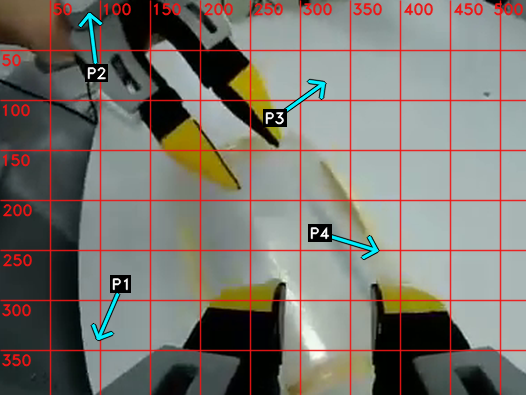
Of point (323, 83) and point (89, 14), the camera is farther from point (323, 83).
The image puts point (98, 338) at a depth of 222 mm.
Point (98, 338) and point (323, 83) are 419 mm apart.
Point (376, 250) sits 235 mm from the camera.
